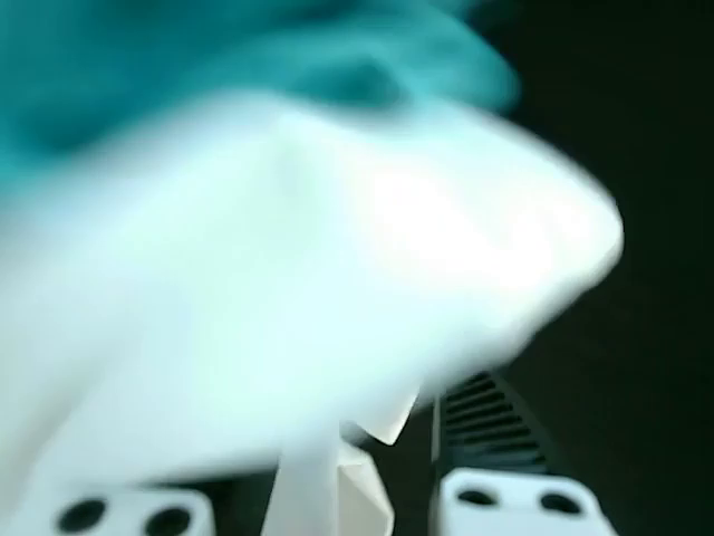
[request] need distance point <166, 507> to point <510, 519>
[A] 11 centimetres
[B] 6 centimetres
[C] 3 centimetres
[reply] [B] 6 centimetres
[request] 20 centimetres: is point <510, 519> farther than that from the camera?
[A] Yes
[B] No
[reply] [B] No
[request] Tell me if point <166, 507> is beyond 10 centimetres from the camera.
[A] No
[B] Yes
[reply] [A] No
